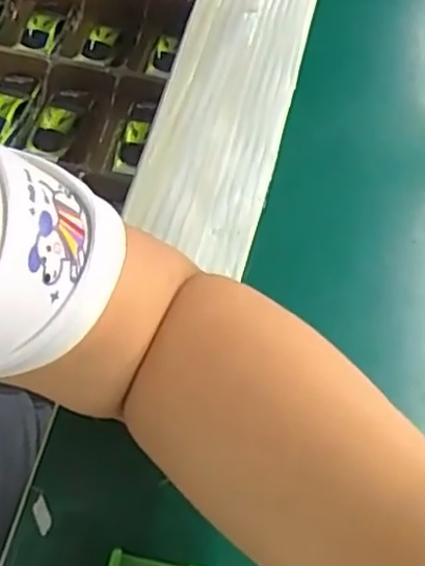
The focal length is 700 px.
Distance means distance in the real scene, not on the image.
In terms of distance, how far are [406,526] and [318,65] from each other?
492 millimetres

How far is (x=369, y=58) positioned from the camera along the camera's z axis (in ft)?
1.966

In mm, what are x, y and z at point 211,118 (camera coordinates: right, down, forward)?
(-1, -120, 500)

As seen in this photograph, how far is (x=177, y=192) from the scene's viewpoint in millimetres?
476

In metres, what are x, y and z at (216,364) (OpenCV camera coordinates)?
(0.002, 0.032, 0.297)

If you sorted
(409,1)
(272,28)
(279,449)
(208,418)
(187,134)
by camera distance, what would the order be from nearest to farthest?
(279,449) < (208,418) < (187,134) < (272,28) < (409,1)

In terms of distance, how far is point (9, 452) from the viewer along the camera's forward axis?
543mm

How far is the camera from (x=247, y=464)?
27.1cm

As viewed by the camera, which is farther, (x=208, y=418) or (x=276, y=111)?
(x=276, y=111)

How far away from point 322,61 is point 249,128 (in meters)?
0.176

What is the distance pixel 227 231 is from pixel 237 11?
22.1cm

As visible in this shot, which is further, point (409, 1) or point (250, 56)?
point (409, 1)

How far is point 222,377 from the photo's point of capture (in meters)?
0.293

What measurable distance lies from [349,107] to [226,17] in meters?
0.128

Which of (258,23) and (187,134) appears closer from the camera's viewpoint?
(187,134)

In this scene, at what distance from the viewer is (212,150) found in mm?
488

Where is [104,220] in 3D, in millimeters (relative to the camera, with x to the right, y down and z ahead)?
(-45, -27, 295)

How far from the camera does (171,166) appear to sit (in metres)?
0.487

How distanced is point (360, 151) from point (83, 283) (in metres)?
0.322

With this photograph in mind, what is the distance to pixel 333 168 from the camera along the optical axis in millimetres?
540

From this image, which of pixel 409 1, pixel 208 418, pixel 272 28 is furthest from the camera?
pixel 409 1

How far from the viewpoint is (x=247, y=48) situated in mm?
539
